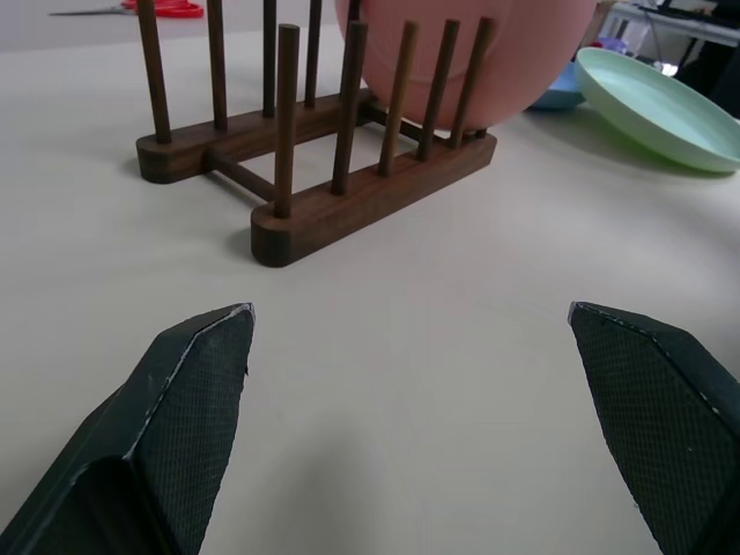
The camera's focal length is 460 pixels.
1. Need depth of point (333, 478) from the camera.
13.7 centimeters
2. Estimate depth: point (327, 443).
14.6 centimeters
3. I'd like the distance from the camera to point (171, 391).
6.5 centimeters
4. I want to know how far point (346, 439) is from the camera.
14.8 centimeters
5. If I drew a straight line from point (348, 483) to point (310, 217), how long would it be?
12.4 centimeters
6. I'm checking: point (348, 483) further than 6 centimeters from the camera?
Yes
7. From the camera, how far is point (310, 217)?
21.8 centimeters
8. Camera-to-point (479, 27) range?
26.7 centimeters
